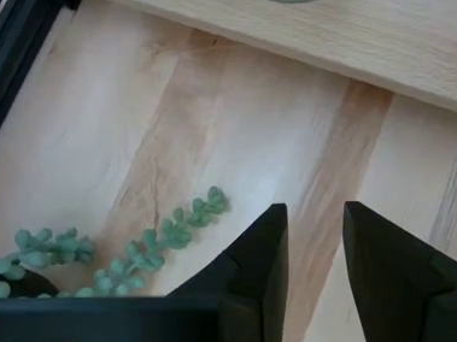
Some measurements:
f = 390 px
If the gripper must move away from the green plant sprig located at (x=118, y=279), should it shift left or right in this view?
(A) left
(B) right
=> B
Which side of the green plant sprig do I put my fingers on to slide it farther from the gripper, left or right, in the camera view?
(A) right
(B) left
=> A
